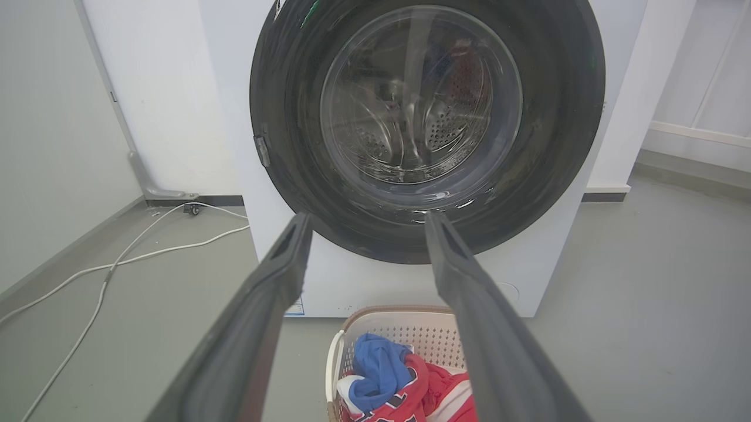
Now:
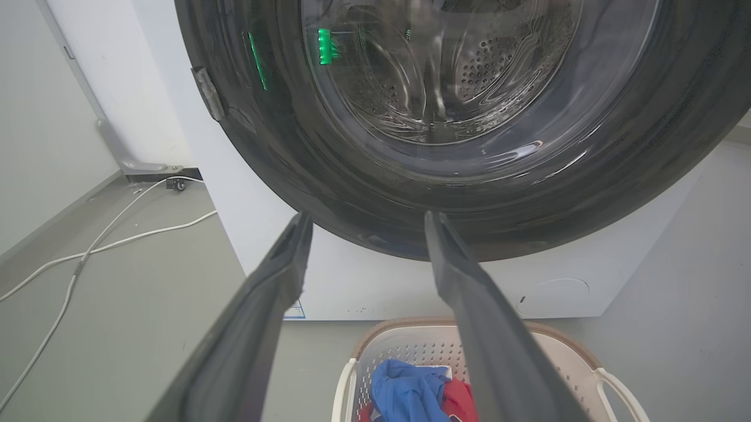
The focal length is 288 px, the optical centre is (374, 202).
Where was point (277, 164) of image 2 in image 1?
[299, 194]
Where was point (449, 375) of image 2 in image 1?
[412, 350]
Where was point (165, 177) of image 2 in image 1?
[182, 202]
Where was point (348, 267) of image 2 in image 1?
[341, 271]
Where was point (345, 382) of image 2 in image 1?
[335, 347]
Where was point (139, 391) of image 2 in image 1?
[168, 372]
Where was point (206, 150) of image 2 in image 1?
[251, 184]
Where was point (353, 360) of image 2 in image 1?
[341, 331]
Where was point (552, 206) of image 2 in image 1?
[473, 226]
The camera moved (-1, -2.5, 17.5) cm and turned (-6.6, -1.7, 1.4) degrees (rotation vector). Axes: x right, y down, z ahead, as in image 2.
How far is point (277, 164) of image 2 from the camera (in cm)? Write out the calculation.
Same point in image 1: (299, 194)
Lens distortion: small
Corrected for the turn = (299, 194) rotated by (6.6, 1.7, -1.4) degrees = (307, 162)
Disparity in x = 307 - 277 = 30 px
Pixels from centre = 307 - 374 = -67 px
Depth = (focal length · move right - pixels from centre · move ahead) / disparity = (288 · (-1) - (-67) · 17.5) / 30 = (-288 - (-1172.5)) / 30 = 884.5 / 30 = 29.5 cm
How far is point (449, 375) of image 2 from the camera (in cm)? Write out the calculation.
Same point in image 1: (412, 350)
Lens distortion: small
Corrected for the turn = (412, 350) rotated by (6.6, 1.7, -1.4) degrees = (422, 310)
Disparity in y = 310 - 375 = -65 px
Pixels from centre = 310 - 202 = 108 px
Depth = (focal length · move down - pixels from centre · move ahead) / disparity = (288 · (-2.5) - 108 · 17.5) / (-65) = (-720 - 1890) / (-65) = -2610 / (-65) = 40.2 cm
